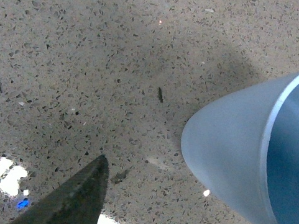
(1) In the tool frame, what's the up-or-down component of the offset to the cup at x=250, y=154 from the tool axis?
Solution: 1.4cm up
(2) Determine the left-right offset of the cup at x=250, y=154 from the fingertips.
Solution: 1.4cm to the right
